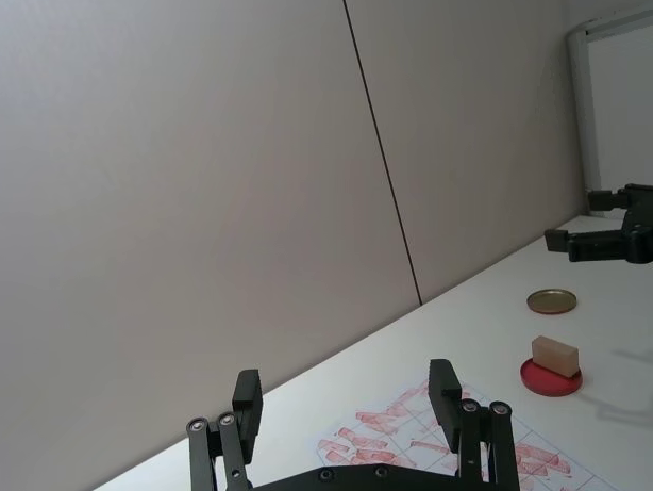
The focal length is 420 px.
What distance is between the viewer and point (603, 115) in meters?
0.777

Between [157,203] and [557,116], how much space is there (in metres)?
0.752

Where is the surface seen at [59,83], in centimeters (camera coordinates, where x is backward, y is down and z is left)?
(-43.9, -17.3, 28.7)

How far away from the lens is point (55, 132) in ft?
1.462

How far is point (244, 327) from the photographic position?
581 millimetres

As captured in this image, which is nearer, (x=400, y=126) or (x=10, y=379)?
(x=10, y=379)

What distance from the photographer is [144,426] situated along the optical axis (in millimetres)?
539

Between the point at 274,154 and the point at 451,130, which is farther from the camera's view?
the point at 451,130

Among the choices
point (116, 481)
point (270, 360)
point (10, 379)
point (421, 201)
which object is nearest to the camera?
point (10, 379)

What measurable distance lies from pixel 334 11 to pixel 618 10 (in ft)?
1.722

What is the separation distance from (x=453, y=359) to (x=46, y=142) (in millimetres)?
550

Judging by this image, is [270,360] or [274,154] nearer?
[274,154]

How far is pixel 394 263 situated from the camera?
0.684 meters

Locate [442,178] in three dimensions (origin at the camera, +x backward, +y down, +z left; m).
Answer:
(-0.703, -0.113, -0.195)

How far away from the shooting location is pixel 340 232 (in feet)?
2.062

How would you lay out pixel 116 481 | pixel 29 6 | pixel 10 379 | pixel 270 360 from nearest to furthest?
pixel 29 6 < pixel 10 379 < pixel 116 481 < pixel 270 360

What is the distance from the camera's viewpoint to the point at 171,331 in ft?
1.760

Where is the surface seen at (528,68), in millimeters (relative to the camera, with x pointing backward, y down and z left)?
(-753, -321, -366)

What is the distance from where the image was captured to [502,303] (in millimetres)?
653

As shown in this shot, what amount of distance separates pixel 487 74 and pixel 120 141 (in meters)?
0.591

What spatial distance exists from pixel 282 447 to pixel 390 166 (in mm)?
420

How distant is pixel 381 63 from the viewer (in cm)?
61.3

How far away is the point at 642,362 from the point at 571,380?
0.085m
